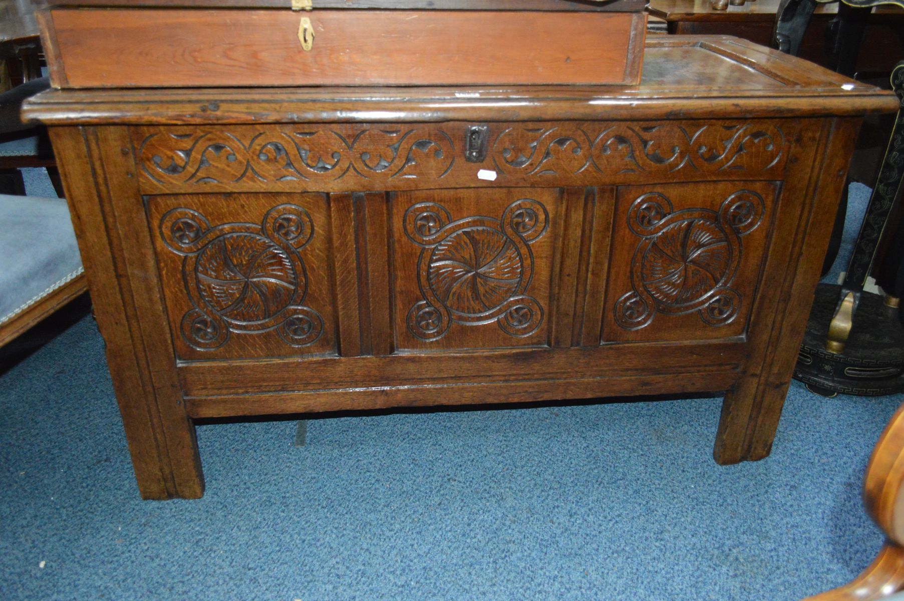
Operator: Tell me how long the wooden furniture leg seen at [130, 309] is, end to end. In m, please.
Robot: Somewhere around 0.63 meters.
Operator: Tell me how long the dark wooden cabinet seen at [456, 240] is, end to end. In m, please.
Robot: Somewhere around 1.24 meters.
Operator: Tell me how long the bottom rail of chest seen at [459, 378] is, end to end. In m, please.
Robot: Somewhere around 1.00 meters.
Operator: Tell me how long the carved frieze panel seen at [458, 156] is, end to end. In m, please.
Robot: Somewhere around 1.03 meters.
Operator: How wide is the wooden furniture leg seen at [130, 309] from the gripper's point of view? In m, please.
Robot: About 0.11 meters, judging by the image.
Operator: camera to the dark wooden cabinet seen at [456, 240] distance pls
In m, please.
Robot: Depth: 1.69 meters.
